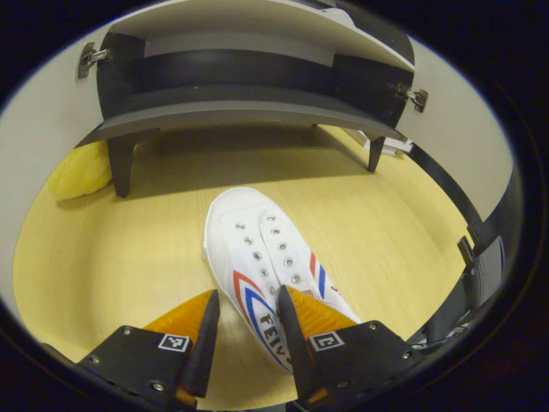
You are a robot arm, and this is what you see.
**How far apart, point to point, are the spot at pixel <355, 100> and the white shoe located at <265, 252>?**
44.3 centimeters

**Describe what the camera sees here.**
A white canvas shoe with red and blue stripes lies between the two orange-padded fingers of a gripper. Behind it is a low, dark cabinet on short legs with its white doors open. A fuzzy yellow object is partly visible at the left.

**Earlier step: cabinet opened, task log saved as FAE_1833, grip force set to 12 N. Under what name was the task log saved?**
FAE_1833

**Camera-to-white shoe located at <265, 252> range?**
15.7 centimeters

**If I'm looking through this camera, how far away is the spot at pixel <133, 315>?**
9.7 centimeters

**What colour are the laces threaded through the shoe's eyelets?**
The shoe has no laces in it; its eyelets are empty.

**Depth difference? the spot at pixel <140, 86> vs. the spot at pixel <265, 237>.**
5.4 centimeters

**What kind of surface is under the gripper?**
A light wood-look floor

